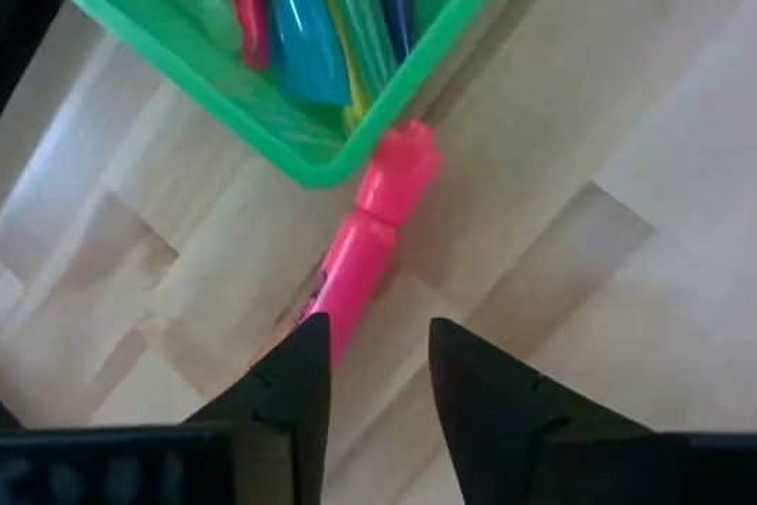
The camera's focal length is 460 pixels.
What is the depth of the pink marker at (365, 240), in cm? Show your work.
True size ~ 1.6 cm
Edge pixels: (340, 228), (393, 254)
Apparent size = sqrt((393 - 340)**2 + (254 - 228)**2) = 59 px
Depth = focal length * true size / apparent size = 460 * 1.6 / 59 = 12.5 cm
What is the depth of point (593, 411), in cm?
6.4
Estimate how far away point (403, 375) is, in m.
0.137
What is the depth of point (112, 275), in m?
0.159
